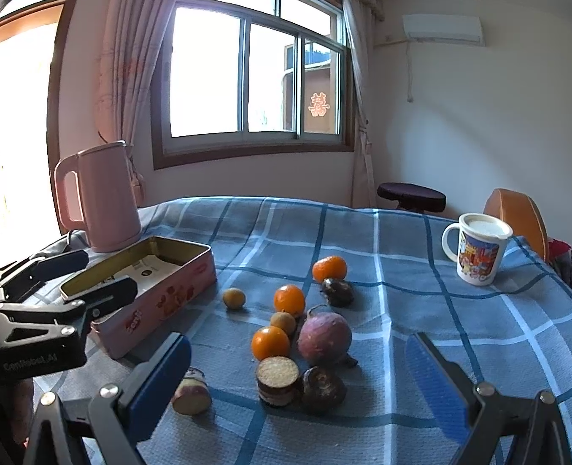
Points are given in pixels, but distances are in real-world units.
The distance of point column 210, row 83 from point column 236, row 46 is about 35 cm.
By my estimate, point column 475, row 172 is 188 cm from the camera.
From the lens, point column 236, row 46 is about 137 cm away.
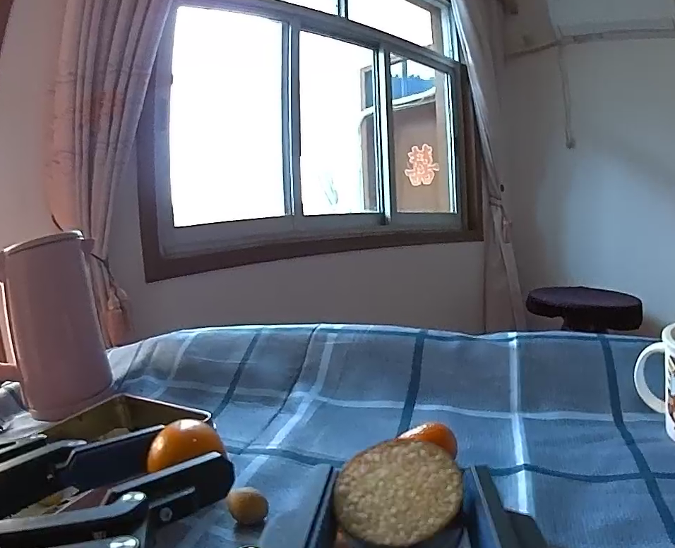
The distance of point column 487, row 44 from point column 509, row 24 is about 46 cm.
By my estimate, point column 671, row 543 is 16 cm from the camera.
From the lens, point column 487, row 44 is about 219 cm away.
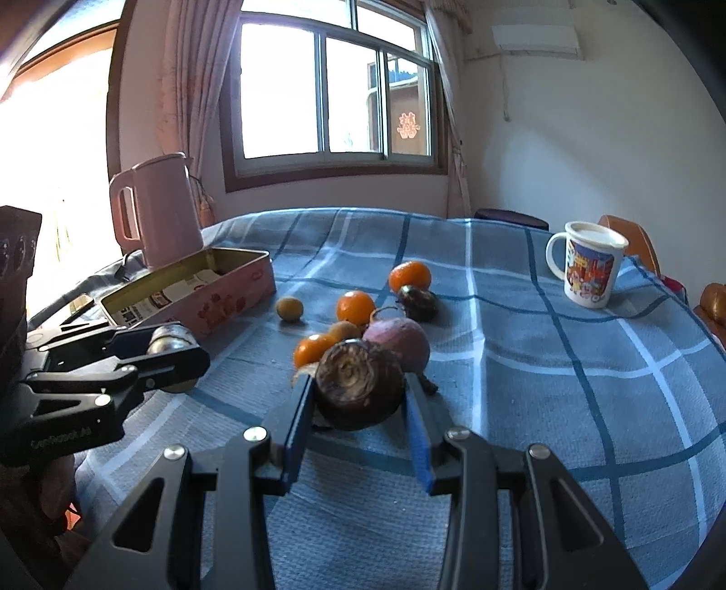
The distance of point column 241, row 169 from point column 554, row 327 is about 139 cm.
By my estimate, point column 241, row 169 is 116 cm from the camera.
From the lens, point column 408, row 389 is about 11 cm away.
